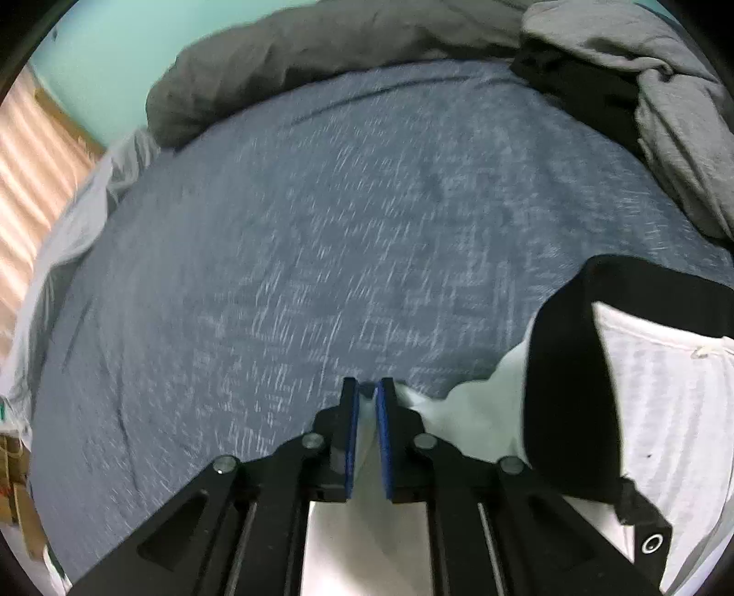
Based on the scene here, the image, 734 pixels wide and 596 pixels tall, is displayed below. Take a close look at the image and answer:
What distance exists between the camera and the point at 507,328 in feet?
0.414

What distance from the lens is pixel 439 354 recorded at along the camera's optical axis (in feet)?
0.428

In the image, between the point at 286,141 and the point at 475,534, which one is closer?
the point at 475,534

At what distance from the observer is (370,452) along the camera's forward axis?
113mm

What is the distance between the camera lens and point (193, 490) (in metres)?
0.048

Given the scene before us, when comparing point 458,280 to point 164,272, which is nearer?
point 458,280

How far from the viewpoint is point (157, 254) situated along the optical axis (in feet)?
0.899

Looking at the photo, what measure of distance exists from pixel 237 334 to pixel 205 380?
0.129 feet

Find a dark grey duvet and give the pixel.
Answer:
(321, 60)

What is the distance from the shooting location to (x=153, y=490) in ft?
0.450

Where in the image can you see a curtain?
(28, 184)

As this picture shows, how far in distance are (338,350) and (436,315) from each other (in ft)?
0.173

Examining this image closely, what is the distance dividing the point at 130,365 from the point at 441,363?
0.280 m

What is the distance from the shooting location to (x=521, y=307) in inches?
5.05

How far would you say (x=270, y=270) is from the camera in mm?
185

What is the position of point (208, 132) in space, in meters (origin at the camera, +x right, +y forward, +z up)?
(-0.338, 0.441, 0.389)

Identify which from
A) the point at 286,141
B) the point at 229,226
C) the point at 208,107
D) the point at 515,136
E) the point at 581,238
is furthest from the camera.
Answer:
the point at 208,107

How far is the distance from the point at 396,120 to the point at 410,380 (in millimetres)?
246

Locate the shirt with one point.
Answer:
(665, 390)

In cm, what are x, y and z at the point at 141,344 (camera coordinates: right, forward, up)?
(-21.9, 21.0, -2.8)
